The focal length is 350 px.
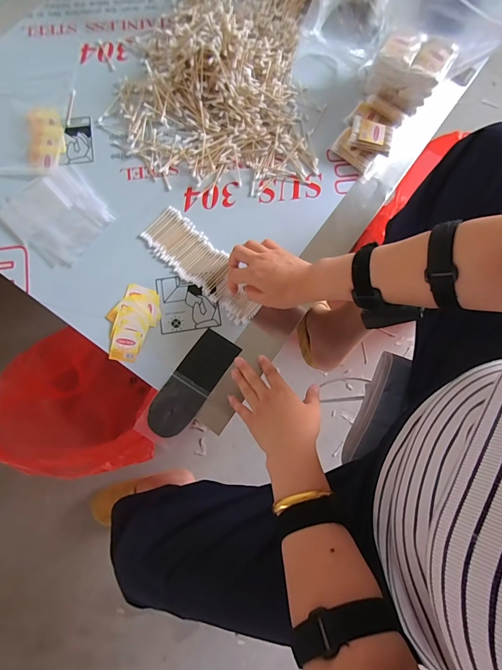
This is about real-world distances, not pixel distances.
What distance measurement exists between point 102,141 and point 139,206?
0.466 feet

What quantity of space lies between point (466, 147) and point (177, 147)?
17.21 inches

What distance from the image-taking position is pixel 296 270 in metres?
0.451

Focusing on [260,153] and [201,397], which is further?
[260,153]

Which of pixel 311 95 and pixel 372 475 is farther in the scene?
pixel 311 95

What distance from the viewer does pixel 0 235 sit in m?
0.561

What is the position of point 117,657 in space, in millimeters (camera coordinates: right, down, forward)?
(-315, 764, 840)

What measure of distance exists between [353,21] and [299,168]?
302 mm

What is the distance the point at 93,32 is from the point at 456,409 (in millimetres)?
859

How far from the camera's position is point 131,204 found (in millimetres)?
578

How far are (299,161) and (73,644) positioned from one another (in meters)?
1.159

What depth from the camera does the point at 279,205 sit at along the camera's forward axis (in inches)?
23.31

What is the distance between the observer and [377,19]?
63.3 centimetres

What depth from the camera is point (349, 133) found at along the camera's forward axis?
0.597 meters

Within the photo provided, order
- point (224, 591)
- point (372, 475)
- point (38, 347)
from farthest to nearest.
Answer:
point (38, 347) → point (372, 475) → point (224, 591)

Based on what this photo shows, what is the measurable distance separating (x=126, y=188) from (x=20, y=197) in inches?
6.54

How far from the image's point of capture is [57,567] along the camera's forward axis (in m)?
0.860

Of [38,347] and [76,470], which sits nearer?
[76,470]

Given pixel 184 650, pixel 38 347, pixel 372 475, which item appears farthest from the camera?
pixel 184 650

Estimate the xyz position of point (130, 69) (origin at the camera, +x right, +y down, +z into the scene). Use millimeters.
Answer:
(-219, -486, 638)

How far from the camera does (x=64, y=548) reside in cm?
87.8

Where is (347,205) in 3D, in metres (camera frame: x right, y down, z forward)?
(0.166, -0.223, 0.596)

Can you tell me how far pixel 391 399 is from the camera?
0.532m
